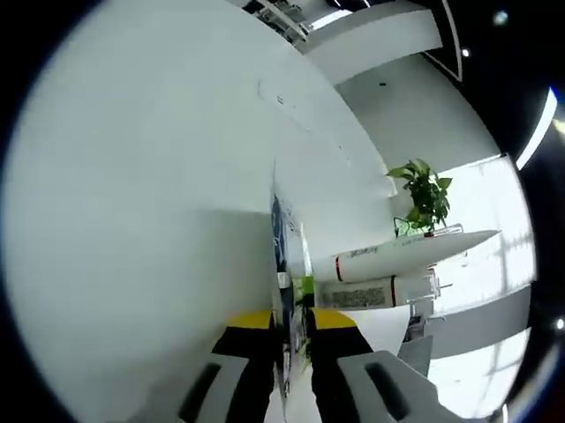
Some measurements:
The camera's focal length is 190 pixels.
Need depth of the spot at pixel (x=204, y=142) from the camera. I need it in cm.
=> Around 12.9 centimetres
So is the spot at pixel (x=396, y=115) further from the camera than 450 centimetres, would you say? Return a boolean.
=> False
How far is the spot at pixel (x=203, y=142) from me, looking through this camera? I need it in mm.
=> Around 128 millimetres
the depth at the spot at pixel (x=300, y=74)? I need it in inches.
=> Around 15.3 inches
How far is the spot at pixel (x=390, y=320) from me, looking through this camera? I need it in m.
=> Around 0.421 metres
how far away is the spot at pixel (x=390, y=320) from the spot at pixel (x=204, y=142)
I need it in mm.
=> Around 568 millimetres
